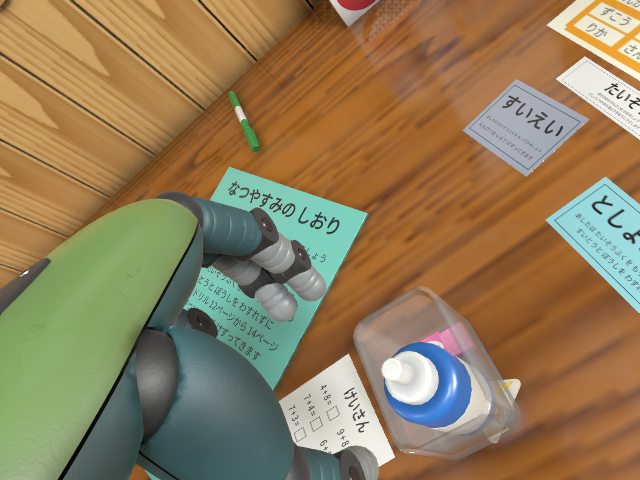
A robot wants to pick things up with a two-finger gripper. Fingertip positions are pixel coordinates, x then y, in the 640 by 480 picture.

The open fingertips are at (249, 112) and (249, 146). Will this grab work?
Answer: No

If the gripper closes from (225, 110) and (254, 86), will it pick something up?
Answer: No

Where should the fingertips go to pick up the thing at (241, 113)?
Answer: [[236, 128], [253, 112]]

